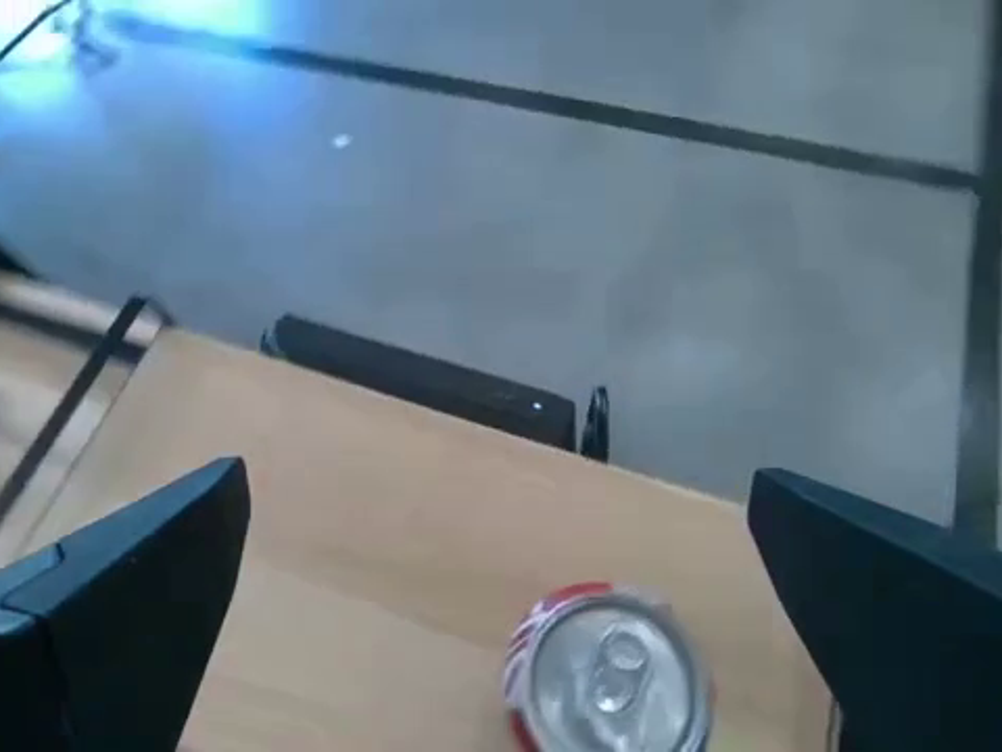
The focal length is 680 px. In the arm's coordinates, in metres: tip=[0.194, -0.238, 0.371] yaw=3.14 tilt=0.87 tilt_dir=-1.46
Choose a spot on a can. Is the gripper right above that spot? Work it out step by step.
Can: at (608, 686)
Spot straight below the gripper: (534, 616)
Gap right in the image ≈ 0.020 m
Gap up in the image ≈ -0.021 m
Image right, in the arm's axes = (cos(yaw), sin(yaw)) = (cos(3.14), sin(3.14)) = (-1.000, 0.002)
Image up, in the arm's axes = (-sin(yaw), cos(yaw)) = (-0.002, -1.000)
Move = gap right × image right + gap up × image up = 0.020 × (-1.000, 0.002) + (-0.021) × (-0.002, -1.000) = (-0.020, 0.021) m
Goal = tip + move = (0.194, -0.238) + (-0.020, 0.021) = (0.174, -0.217) m
Distance to move = √((-0.020)² + 0.021²) = 0.029 m
Lined up (within 0.02 m)? 0.029 ≥ 0.02, so no
